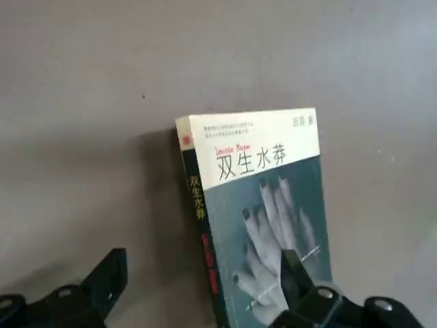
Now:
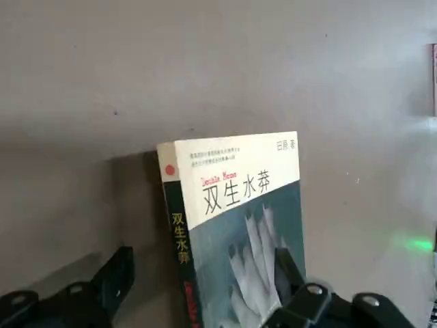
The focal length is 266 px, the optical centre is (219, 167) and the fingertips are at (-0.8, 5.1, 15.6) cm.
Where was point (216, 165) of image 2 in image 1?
[230, 137]
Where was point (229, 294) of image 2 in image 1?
[244, 251]
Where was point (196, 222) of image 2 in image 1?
[211, 184]
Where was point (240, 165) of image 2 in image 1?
[253, 138]
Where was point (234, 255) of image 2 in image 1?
[249, 218]
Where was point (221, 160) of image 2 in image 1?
[234, 133]
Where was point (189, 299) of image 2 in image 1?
[206, 249]
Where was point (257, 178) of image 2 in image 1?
[272, 150]
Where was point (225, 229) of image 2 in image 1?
[239, 194]
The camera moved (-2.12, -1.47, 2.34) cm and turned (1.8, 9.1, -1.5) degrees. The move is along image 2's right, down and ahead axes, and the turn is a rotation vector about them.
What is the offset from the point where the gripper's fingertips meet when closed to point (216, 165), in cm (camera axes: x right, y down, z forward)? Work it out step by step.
Match in image 1: (230, 137)
Lens distortion: small
With the camera's turn undone = (230, 137) rotated by (-1.8, -9.1, 1.5) degrees = (188, 145)
Disparity in x = 188 - 216 = -28 px
Pixels from centre = 188 - 219 = -31 px
Depth = (focal length × move right - pixels from centre × move ahead) / disparity = (266 × (-2.12) - (-31) × 2.34) / (-28) = (-563.92 - (-72.54)) / (-28) = -491.38 / (-28) = 17.5 cm
Right of the camera = (x - centre x) × depth / focal length = (216 - 219) × 17.5 / 266 = -0.2 cm
Down from the camera = (y - centre y) × depth / focal length = (165 - 167) × 17.5 / 266 = -0.1 cm
Offset = (right, down, depth) - fingertips = (-0.2, -0.1, 17.5) - (-0.8, 5.1, 15.6) = (0.6, -5.2, 1.9) cm
Between the fingers? no
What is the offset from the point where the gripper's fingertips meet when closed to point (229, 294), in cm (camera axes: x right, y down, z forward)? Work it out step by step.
Match in image 1: (244, 251)
Lens distortion: small
With the camera's turn undone = (244, 251) rotated by (-1.8, -9.1, 1.5) degrees = (199, 260)
Disparity in y = 260 - 294 = -34 px
Pixels from centre = 260 - 167 = 93 px
Depth = (focal length × move down - pixels from centre × move ahead) / disparity = (266 × (-1.47) - 93 × 2.34) / (-34) = (-391.02 - 217.62) / (-34) = -608.64 / (-34) = 17.9 cm
Right of the camera = (x - centre x) × depth / focal length = (229 - 219) × 17.9 / 266 = 0.7 cm
Down from the camera = (y - centre y) × depth / focal length = (294 - 167) × 17.9 / 266 = 8.5 cm
Offset = (right, down, depth) - fingertips = (0.7, 8.5, 17.9) - (-0.8, 5.1, 15.6) = (1.5, 3.4, 2.3) cm
Between the fingers? no
